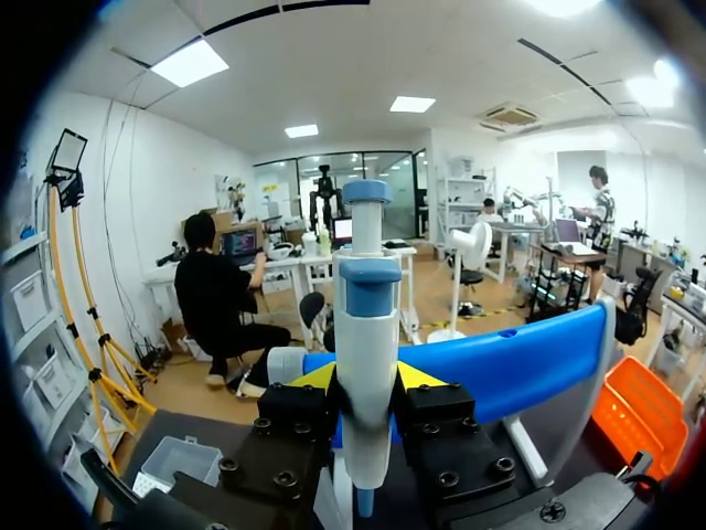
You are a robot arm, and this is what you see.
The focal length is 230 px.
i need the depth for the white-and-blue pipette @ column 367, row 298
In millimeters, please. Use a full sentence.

The white-and-blue pipette @ column 367, row 298 has a depth from the camera of 77 millimeters.

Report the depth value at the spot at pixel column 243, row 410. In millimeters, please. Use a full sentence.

The camera sees the spot at pixel column 243, row 410 at a depth of 1157 millimeters.

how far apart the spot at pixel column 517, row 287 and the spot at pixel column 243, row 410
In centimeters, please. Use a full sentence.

The real-world distance between the spot at pixel column 517, row 287 and the spot at pixel column 243, row 410 is approximately 312.2 centimeters.

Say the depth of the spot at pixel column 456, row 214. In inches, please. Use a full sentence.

In this image, the depth of the spot at pixel column 456, row 214 is roughly 162.2 inches.

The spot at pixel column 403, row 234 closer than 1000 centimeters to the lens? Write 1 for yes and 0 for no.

1

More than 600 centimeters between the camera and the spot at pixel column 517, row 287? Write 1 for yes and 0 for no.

0

